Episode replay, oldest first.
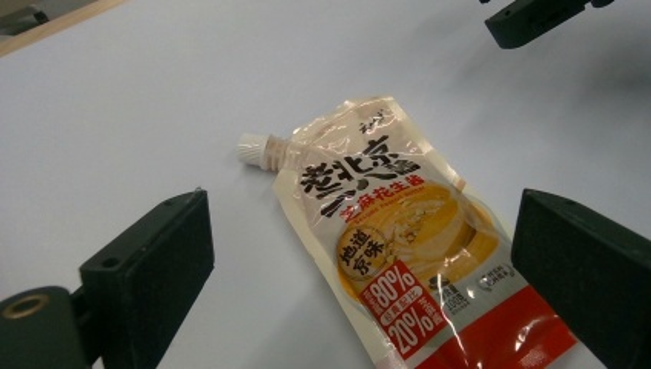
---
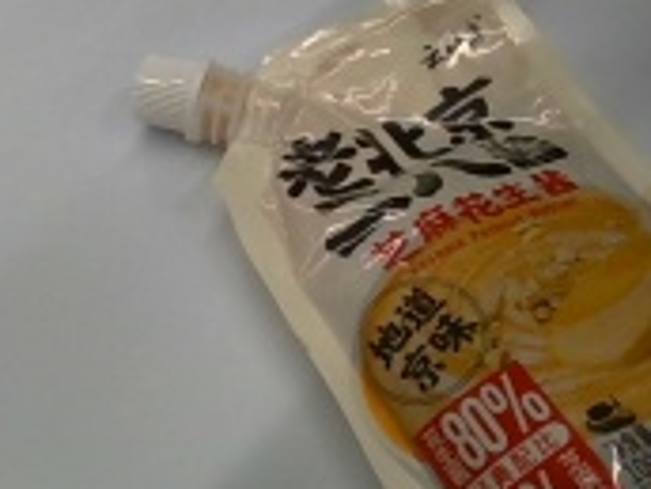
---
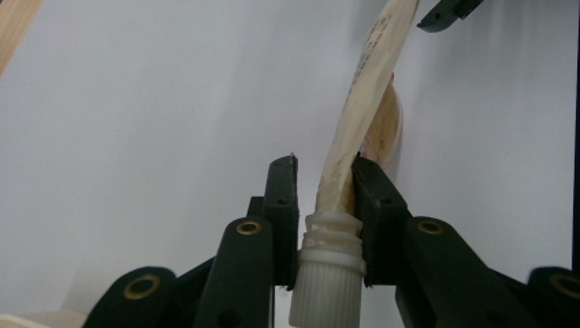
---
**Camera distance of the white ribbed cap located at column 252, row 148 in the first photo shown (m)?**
Roughly 0.189 m.

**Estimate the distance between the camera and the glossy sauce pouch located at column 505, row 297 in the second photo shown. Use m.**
Roughly 0.155 m.

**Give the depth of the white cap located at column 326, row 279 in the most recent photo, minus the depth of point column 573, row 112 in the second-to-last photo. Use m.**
-0.127 m.

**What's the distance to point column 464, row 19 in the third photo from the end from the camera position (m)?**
Roughly 0.277 m.

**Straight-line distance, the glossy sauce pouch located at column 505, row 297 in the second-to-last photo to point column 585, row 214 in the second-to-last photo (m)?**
Roughly 0.028 m.

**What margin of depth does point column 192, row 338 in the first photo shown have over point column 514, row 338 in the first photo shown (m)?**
Roughly 0.024 m.

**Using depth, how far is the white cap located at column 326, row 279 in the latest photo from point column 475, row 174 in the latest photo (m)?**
Roughly 0.181 m.

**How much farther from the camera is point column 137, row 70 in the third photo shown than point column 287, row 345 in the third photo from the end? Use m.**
0.131 m.

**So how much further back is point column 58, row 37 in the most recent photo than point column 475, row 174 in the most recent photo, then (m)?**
Roughly 0.085 m.

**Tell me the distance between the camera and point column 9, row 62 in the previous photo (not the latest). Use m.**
Roughly 0.218 m.

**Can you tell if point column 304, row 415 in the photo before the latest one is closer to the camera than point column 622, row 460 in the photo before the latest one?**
No.

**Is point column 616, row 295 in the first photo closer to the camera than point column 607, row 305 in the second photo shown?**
Yes.

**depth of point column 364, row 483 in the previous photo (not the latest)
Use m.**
Roughly 0.153 m.

